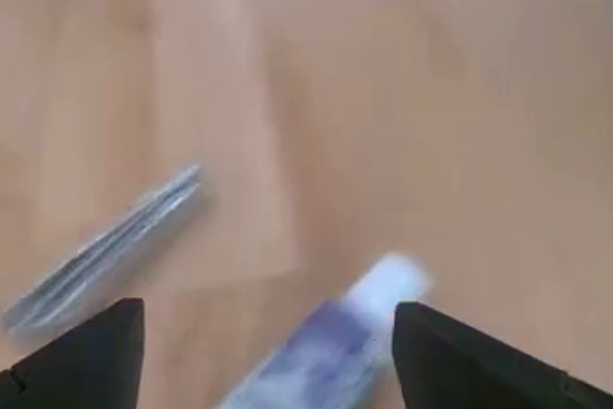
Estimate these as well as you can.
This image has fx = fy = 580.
The slim silvery foil sachet at x=101, y=248: how far in front of the fingers, along the direction the hand points?
1) 0.081 meters
2) 0.057 meters
3) 0.040 meters
1
From the jaws, how far left or right is the slim silvery foil sachet at x=101, y=248?
1) left: 0.052 meters
2) right: 0.052 meters
1
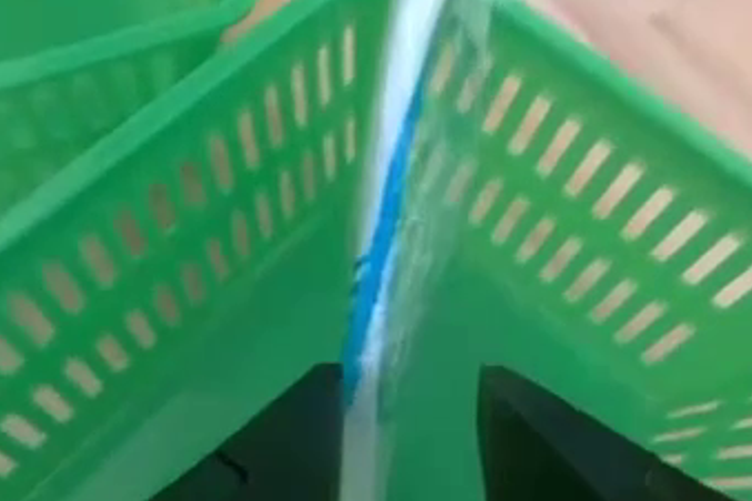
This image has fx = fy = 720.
The smaller green bin at x=695, y=309: how far in front of the fingers, along the direction the hand points?
1) 0.024 meters
2) 0.011 meters
3) 0.016 meters
4) 0.035 meters
4
From the jaws, how far left or right is the smaller green bin at x=695, y=309?
1) right: 0.056 meters
2) left: 0.056 meters
1
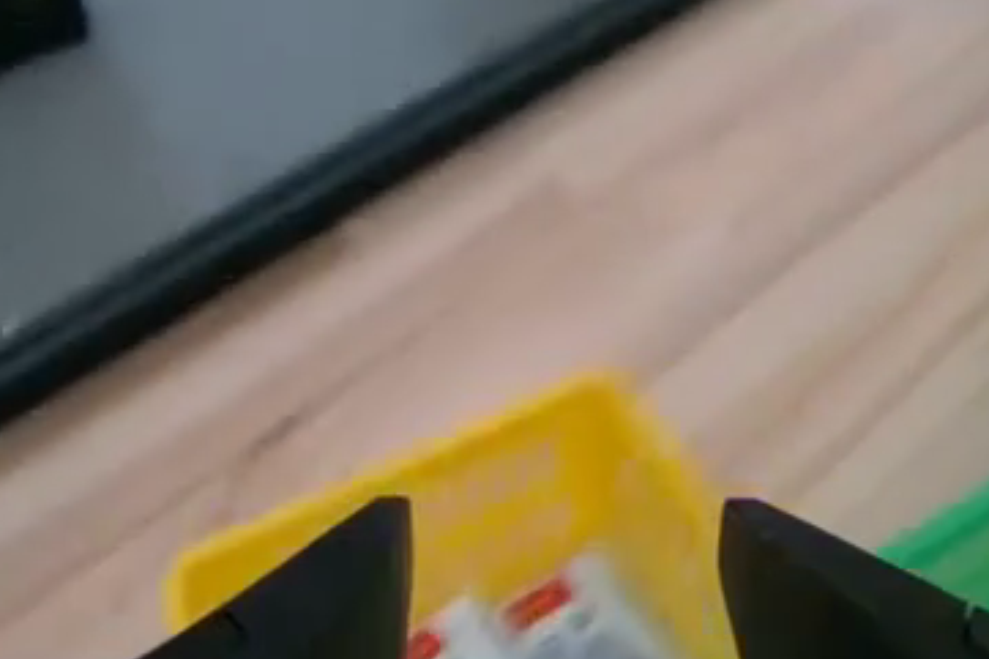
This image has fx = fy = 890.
The yellow bin at x=512, y=482: how far in front of the fingers, along the direction the hand points?
1) 0.103 meters
2) 0.150 meters
1
From the jaws, how far left or right is the yellow bin at x=512, y=482?
left: 0.005 meters
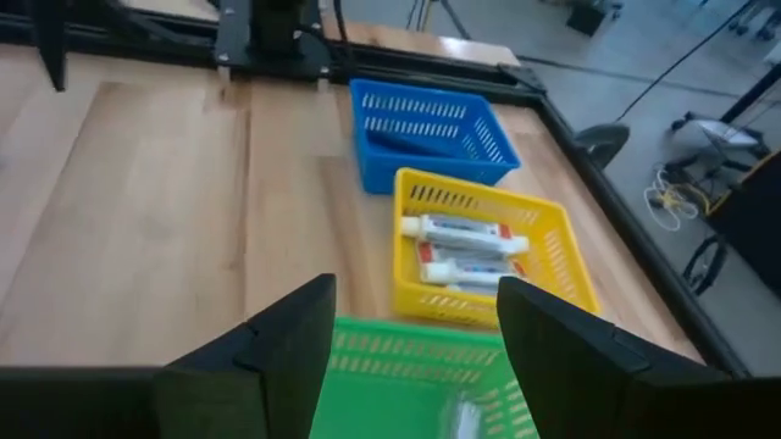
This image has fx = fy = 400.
The green bin at x=403, y=378: how far in front of the fingers, along the direction the hand points?
1) 0.256 meters
2) 0.117 meters
3) 0.053 meters
4) 0.563 meters
2
From the jaws, how far left or right is the yellow bin at x=464, y=249?
1) right: 0.054 meters
2) left: 0.054 meters
1
